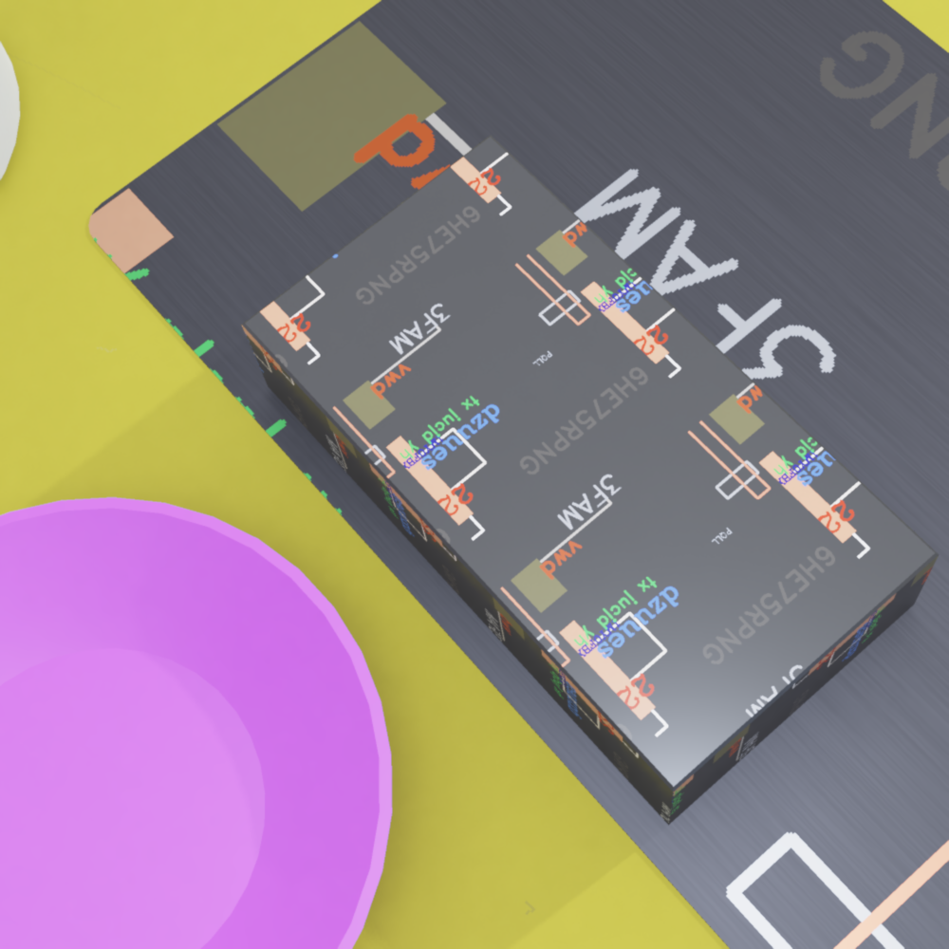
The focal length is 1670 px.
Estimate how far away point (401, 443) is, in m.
0.42
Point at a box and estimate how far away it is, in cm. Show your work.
Position in the image: (588, 473)
Edge pixels: (376, 222), (810, 697)
Apparent size = sqrt((810 - 376)**2 + (697 - 222)**2) = 643 px
Real size ~ 16.9 cm
Distance from the camera = focal length * real size / apparent size = 1670 * 16.9 / 643 = 43.9 cm
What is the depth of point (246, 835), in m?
0.42
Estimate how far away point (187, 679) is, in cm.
44.1
